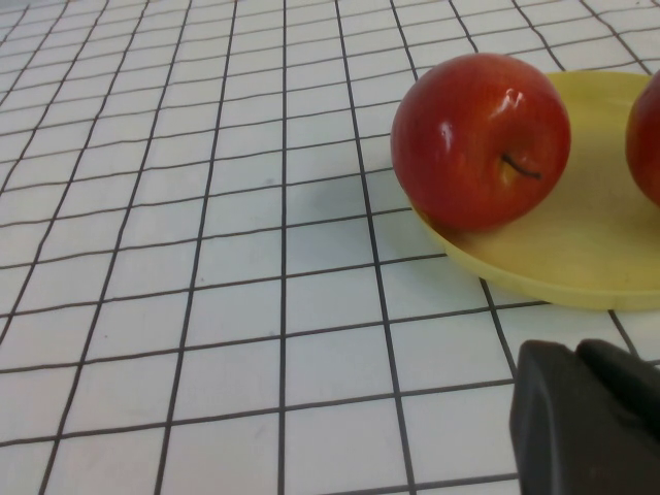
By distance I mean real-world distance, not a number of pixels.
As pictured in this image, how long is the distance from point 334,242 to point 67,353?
143 mm

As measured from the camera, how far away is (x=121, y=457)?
25.5 cm

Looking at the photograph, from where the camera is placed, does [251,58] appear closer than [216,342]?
No

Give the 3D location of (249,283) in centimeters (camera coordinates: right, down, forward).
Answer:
(-4.0, 1.1, 32.0)

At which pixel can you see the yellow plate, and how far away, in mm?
(578,263), 294 mm

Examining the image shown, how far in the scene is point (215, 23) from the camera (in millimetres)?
591

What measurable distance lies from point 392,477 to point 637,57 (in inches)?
13.73

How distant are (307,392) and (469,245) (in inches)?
4.43

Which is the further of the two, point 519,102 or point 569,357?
point 519,102

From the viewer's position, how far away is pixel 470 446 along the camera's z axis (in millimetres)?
236

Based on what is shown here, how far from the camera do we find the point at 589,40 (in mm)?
456

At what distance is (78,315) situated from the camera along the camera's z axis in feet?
1.053

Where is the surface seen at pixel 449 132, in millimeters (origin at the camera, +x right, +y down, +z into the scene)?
(53, -55, 269)

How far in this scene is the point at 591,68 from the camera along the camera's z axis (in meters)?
0.427

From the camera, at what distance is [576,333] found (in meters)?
0.267

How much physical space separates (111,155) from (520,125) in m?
0.286

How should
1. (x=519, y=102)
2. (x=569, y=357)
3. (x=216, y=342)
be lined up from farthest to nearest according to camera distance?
(x=216, y=342) → (x=519, y=102) → (x=569, y=357)

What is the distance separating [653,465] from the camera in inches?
2.91
